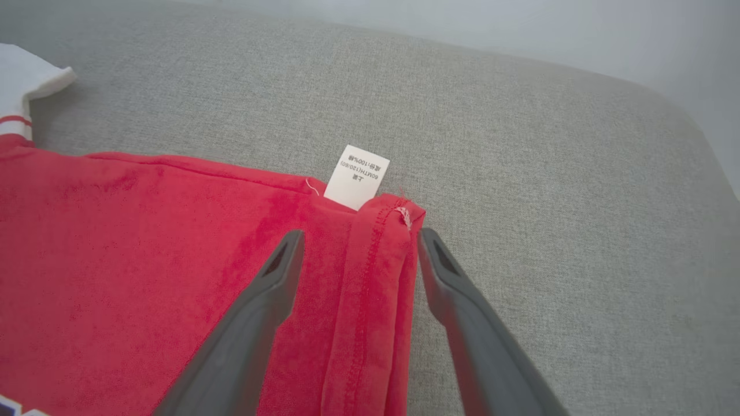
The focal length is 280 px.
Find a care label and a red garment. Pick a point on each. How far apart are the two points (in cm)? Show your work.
Care label: pixel (358, 191), depth ≈ 15.8 cm
Red garment: pixel (142, 234), depth ≈ 14.4 cm
Difference in the image plane ≈ 11.4 cm
Depth difference = 15.8 − 14.4 = 1.4 cm
Total distance = √(difference in the image plane² + depth difference²) = √(11.4² + 1.4²) = 11.5 cm
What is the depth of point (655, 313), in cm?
16.3
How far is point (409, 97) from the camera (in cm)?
21.3
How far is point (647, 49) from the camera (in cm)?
35.2
